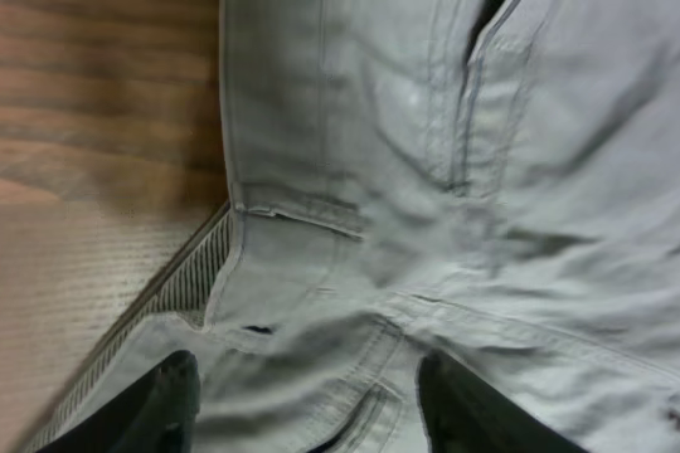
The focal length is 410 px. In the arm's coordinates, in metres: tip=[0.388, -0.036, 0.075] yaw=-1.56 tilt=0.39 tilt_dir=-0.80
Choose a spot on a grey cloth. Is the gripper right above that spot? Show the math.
Grey cloth: pixel (470, 194)
Going straight down, the gripper lands at: (252, 273)
Gap right in the picture ≈ 0.107 m
Gap up in the picture ≈ 0.030 m
Picture right, in the arm's axes = (cos(yaw), sin(yaw)) = (cos(-1.56), sin(-1.56)) = (0.011, -1.000)
Picture up, in the arm's axes = (-sin(yaw), cos(yaw)) = (1.000, 0.011)
Move = gap right × picture right + gap up × picture up = 0.107 × (0.011, -1.000) + 0.030 × (1.000, 0.011) = (0.031, -0.107) m
New position = tip + move = (0.388, -0.036) + (0.031, -0.107) = (0.419, -0.143) m
Distance to move = √(0.031² + (-0.107)²) = 0.111 m
Lined up (within 0.02 m)? 0.111 ≥ 0.02, so no
